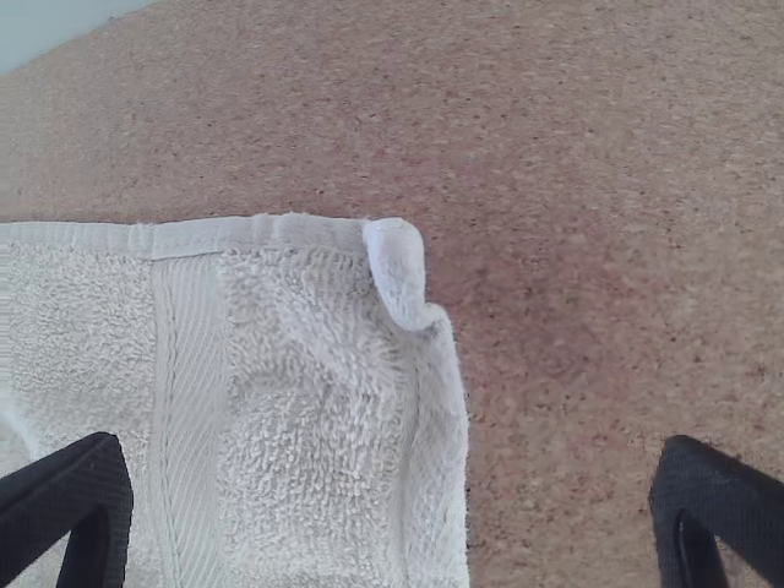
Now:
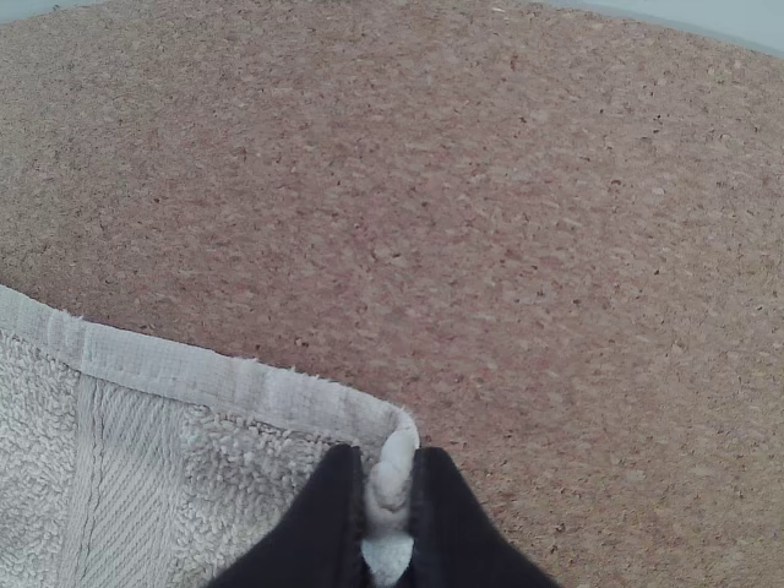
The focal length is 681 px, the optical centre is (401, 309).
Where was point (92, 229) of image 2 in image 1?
[167, 158]
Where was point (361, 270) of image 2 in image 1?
[351, 131]
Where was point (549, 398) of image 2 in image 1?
[497, 190]
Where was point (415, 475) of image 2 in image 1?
on the gripper
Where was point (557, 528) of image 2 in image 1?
[526, 292]
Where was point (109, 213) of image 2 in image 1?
[178, 143]
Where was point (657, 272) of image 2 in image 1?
[560, 82]
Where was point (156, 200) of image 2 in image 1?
[209, 125]
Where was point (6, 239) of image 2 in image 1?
[105, 186]
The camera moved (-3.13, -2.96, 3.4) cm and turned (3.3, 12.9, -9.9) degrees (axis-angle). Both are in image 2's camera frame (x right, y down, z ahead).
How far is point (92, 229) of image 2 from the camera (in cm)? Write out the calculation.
Match in image 1: (167, 158)
Lens distortion: too large to triangulate
Depth: about 12.3 cm
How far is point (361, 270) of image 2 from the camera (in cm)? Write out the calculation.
Match in image 1: (351, 131)
Lens distortion: small
Without the rotation = (351, 131) rotated by (-3.3, -12.9, 9.9) degrees = (224, 147)
Disparity in x = 224 - 361 = -137 px
Pixels from centre = 224 - 401 = -177 px
Depth = (focal length * move right - pixels from centre * move ahead) / disparity = (681 * (-3.13) - (-177) * 3.4) / (-137) = (-2131.53 - (-601.8)) / (-137) = -1529.73 / (-137) = 11.2 cm
